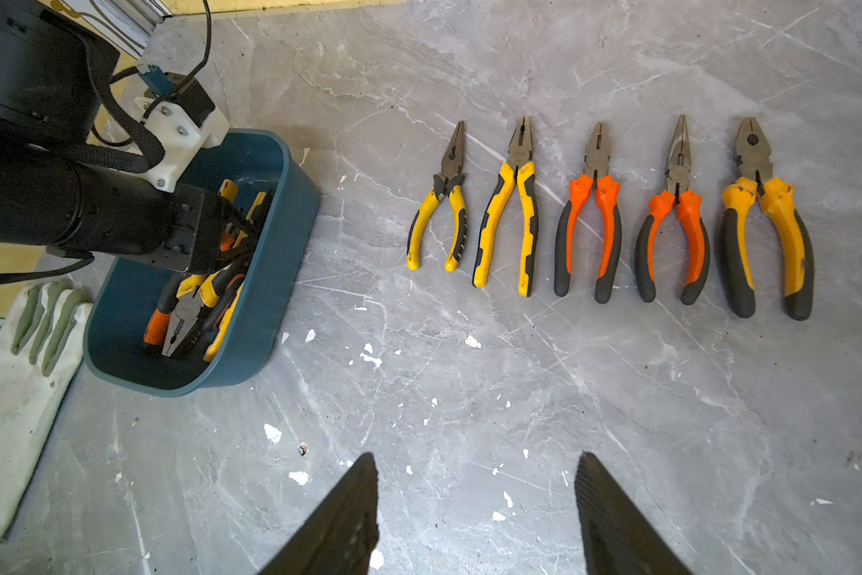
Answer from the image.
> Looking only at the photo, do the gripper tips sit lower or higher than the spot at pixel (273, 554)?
The gripper tips are higher in the photo.
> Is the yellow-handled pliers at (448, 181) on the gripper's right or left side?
Aligning the TCP with the yellow-handled pliers at (448, 181) requires a shift to the left.
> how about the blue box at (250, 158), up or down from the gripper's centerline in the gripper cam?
In the wrist camera image, pointing straight at the blue box requires the gripper to move up.
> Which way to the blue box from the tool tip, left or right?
Relative to the end effector, the blue box falls on the left.
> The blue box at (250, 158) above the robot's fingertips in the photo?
Yes.
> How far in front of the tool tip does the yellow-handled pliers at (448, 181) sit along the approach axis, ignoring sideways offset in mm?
For the fingertips to be even with the yellow-handled pliers at (448, 181), the arm must advance 282 mm.
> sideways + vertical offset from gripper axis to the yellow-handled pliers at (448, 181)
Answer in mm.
The in-plane displacement from the gripper axis to the yellow-handled pliers at (448, 181) amounts to 24 mm left and 25 mm up.
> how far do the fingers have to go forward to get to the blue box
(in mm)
In the pointing direction, the distance still to close between the jaws and the blue box is 336 mm.
